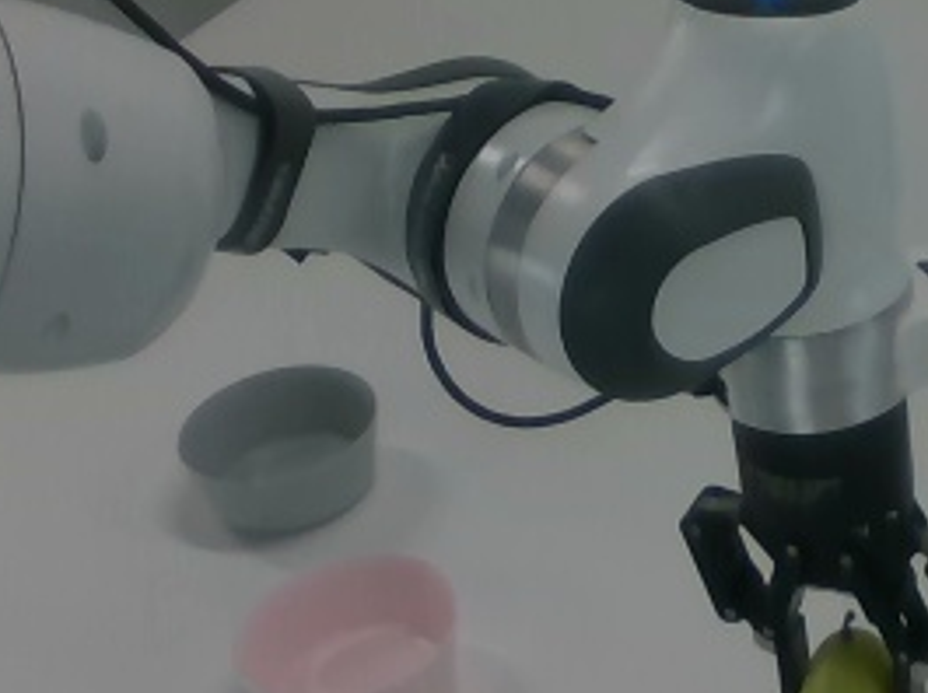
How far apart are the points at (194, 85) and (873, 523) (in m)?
0.384
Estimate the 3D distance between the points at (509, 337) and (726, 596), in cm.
22.9
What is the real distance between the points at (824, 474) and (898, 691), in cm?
13.6
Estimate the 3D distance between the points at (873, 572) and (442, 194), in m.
0.264
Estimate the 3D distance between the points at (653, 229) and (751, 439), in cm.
16.2
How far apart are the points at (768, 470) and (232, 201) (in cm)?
25.2
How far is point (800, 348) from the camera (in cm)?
82.4
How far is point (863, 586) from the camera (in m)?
0.913
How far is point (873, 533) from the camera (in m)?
0.902
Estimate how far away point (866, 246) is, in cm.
81.6
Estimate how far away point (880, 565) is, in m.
0.910
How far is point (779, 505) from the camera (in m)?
0.881
